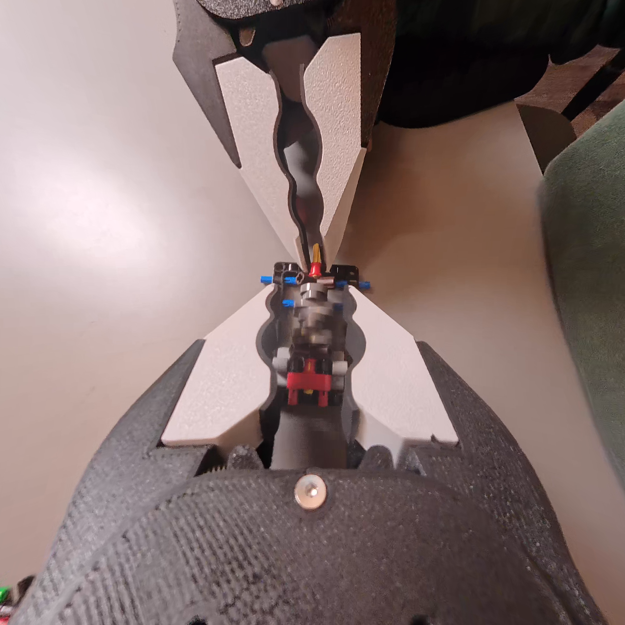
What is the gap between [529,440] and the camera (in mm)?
160

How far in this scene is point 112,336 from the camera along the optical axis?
0.535 feet

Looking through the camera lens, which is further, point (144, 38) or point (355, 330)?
point (144, 38)

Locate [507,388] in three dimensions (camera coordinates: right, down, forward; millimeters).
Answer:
(125, 48, 168)

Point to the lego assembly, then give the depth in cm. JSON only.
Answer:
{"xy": [314, 321], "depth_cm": 13.9}

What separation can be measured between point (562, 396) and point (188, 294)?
25.1cm

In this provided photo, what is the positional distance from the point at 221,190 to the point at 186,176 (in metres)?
0.029

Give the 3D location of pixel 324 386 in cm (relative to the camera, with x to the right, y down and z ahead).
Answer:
(0.6, 3.8, 13.5)

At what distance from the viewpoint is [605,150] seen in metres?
0.147

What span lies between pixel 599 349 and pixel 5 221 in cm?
39.0

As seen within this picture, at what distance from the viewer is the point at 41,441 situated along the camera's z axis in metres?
0.146

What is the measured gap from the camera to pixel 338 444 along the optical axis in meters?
0.154

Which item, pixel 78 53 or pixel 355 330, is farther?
pixel 78 53

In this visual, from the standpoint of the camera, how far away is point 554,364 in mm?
173

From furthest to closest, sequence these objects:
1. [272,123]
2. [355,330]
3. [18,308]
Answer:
[18,308]
[272,123]
[355,330]

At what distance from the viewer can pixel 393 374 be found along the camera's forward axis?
0.265 ft

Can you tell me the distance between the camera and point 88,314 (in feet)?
0.544

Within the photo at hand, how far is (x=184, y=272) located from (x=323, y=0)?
15.1 cm
